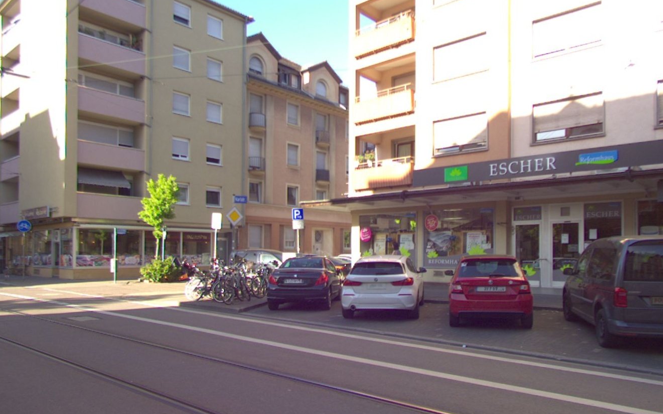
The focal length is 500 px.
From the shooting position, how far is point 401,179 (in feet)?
65.0

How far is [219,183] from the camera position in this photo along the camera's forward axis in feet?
111

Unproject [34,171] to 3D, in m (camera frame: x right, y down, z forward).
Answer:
(-17.22, -1.98, 29.94)

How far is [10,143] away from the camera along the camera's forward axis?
35483mm

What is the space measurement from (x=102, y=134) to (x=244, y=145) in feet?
29.9

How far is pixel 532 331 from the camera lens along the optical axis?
9.48 m

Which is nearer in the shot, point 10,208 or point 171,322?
point 171,322

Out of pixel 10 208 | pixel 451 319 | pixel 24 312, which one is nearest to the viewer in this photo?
pixel 451 319

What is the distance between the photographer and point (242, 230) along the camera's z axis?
119 feet

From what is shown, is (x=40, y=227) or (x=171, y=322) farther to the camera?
(x=40, y=227)

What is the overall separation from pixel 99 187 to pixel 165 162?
4.00 metres

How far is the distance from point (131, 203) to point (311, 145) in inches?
652

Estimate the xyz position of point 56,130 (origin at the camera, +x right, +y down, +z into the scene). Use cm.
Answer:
(-1480, -399, 2788)

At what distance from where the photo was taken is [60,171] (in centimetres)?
2726

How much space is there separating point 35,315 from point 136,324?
3376 millimetres

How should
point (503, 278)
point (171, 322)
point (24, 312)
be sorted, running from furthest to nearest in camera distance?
1. point (24, 312)
2. point (171, 322)
3. point (503, 278)

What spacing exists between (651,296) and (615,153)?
282 inches

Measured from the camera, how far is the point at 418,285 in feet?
36.7

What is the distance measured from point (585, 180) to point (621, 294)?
694cm

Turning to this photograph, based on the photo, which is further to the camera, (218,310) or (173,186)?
(173,186)

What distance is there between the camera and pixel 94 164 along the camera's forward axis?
28.2 m

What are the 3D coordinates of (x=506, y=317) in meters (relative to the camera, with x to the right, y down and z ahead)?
(3.37, 2.07, 9.46)

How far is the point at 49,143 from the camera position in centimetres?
2851
